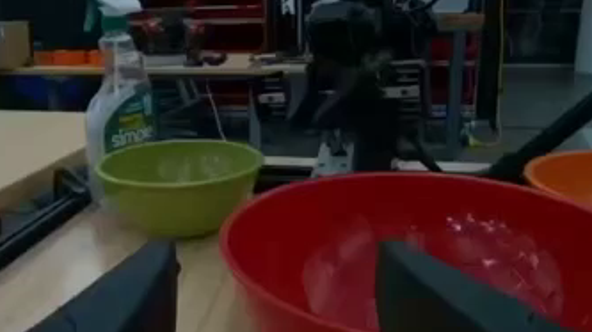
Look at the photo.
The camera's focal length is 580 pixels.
**Need depth of the surface at (354, 63) from the camera. [inches]**
~23.0 in

**Need depth of the surface at (459, 45) from the camera. [inches]**
~111.8 in

**Need depth of the surface at (265, 63) from the camera. [inches]**
~113.9 in

**Need depth of the surface at (416, 265) from the camera. [inches]**
~3.8 in

**Need depth of the surface at (29, 6) from the camera. [inches]**
~175.6 in

**Need depth of the surface at (539, 144) from the camera. [inches]**
~28.2 in

**Find the distance between the surface at (322, 208) and the camera. [inches]**
~18.4 in

